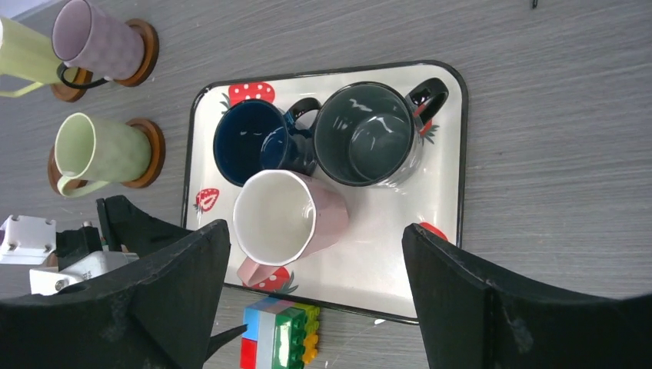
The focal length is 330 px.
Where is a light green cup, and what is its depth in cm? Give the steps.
Position in the image: (102, 149)
Edges: (100, 118), (105, 185)
Size in the image = √((105 − 100)² + (185 − 118)²) = 67 px
True size ≈ 9.3 cm
Distance from the camera = focal length × true size ÷ size in the image = 330 × 9.3 ÷ 67 = 45.8 cm
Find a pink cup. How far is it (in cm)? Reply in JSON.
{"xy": [291, 215], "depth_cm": 34.9}
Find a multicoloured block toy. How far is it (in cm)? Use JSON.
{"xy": [279, 337], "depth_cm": 33.1}
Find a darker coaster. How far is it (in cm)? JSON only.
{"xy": [143, 124], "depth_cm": 50.6}
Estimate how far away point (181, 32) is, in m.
0.502
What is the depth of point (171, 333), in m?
0.091
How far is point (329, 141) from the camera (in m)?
0.320
